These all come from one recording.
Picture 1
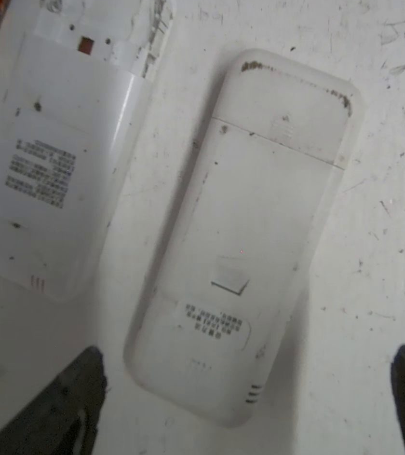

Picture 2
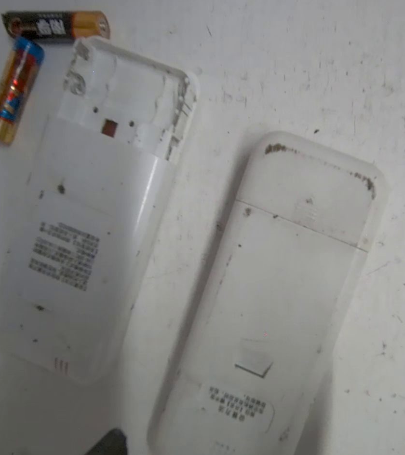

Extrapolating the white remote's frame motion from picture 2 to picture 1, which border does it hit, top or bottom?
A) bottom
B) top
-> B) top
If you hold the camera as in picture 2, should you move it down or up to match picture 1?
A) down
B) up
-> A) down
